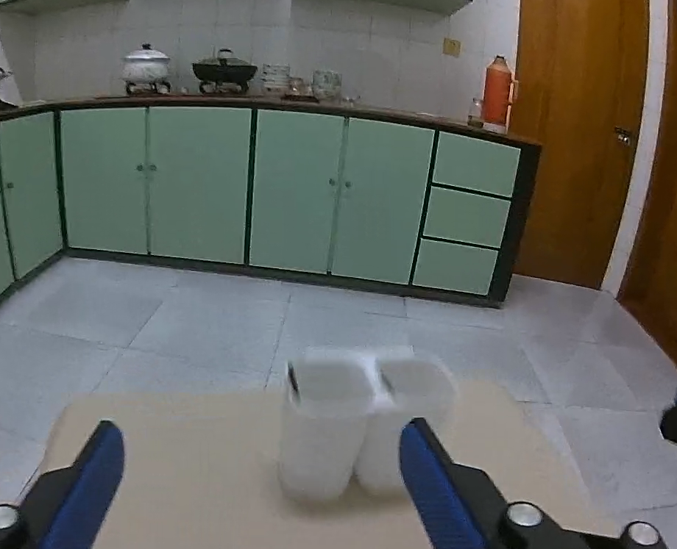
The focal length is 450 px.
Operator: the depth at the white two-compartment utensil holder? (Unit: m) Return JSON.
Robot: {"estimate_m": 0.36}
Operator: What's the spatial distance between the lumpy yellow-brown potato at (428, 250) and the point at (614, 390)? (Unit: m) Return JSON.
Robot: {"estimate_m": null}
